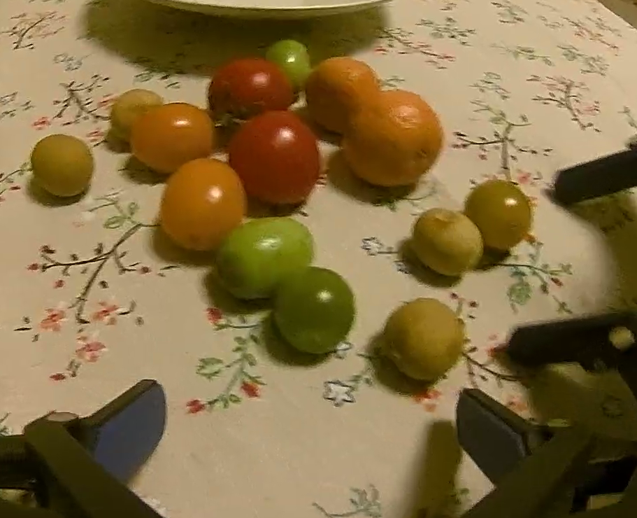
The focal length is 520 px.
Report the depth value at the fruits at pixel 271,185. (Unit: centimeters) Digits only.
19.9

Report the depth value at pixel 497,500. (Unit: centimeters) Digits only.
6.8

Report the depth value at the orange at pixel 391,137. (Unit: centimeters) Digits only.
20.4

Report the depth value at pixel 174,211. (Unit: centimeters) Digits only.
17.9

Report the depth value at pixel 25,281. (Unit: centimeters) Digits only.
17.4

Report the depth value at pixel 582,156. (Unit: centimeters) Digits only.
26.0

